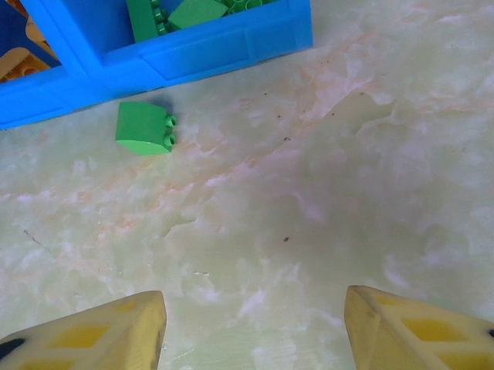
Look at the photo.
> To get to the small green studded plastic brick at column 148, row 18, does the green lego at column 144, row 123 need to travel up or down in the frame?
Up.
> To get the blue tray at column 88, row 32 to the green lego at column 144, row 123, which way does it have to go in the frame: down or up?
Down.
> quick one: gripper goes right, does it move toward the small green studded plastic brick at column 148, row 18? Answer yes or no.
No.
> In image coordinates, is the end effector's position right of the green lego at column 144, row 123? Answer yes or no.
Yes.
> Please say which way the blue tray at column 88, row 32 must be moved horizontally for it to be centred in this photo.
Right.
